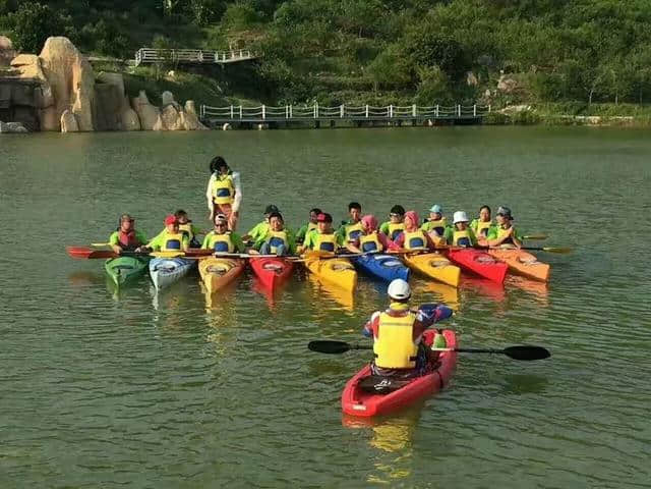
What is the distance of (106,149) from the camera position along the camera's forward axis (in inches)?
1604

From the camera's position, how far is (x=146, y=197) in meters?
26.7

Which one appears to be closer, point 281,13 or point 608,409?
point 608,409

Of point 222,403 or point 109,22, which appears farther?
point 109,22

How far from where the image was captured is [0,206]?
965 inches

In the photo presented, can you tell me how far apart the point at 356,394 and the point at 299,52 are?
205 feet

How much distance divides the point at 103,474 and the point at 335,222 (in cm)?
1423

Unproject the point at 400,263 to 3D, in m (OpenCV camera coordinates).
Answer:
(1.30, 0.33, 15.69)

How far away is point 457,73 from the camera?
226ft

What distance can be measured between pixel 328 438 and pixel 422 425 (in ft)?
3.36

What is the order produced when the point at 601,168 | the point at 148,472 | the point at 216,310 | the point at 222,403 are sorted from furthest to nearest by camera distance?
the point at 601,168, the point at 216,310, the point at 222,403, the point at 148,472

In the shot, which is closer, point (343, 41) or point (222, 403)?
point (222, 403)

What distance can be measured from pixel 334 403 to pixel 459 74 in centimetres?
6170

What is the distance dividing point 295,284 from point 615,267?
614 centimetres

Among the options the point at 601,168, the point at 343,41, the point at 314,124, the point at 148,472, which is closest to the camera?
the point at 148,472

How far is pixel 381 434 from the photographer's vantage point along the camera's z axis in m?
9.21

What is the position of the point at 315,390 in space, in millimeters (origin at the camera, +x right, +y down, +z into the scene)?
(-114, 1715, 10562)

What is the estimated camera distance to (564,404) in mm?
10117

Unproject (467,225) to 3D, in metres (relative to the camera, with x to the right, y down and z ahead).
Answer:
(2.65, -0.35, 16.77)

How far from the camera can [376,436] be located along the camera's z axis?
30.0ft

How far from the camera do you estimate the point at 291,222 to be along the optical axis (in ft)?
72.3

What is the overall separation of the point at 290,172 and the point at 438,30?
44.2 metres

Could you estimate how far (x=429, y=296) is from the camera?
1484cm
